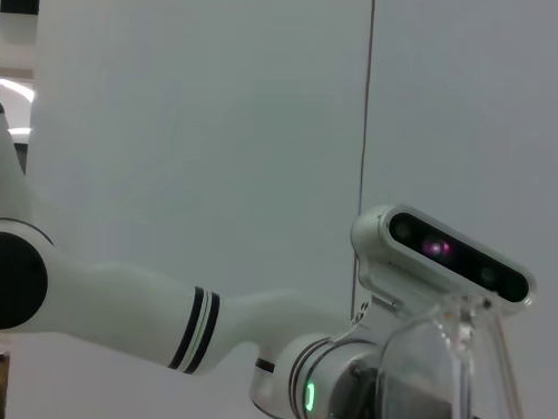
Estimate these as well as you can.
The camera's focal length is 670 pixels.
i need the depth for the spot at x=18, y=28 -> 356.1 centimetres, roughly.
How far into the scene is the spot at x=233, y=94, counting from the camera? -> 74.5 centimetres, roughly.
what is distance of the spot at x=99, y=381 to the camera -> Its depth is about 71.7 centimetres.
